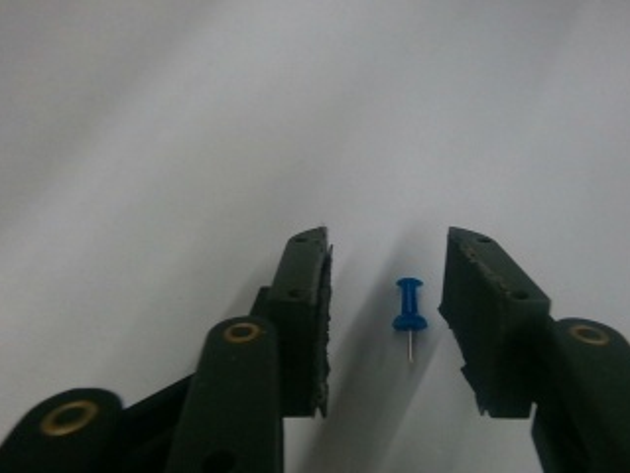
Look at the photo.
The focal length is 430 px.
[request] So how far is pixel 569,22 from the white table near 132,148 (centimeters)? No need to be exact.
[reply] 16
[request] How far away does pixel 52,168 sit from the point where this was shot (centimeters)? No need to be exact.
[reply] 14
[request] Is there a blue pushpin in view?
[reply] yes
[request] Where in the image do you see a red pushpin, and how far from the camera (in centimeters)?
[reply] not visible
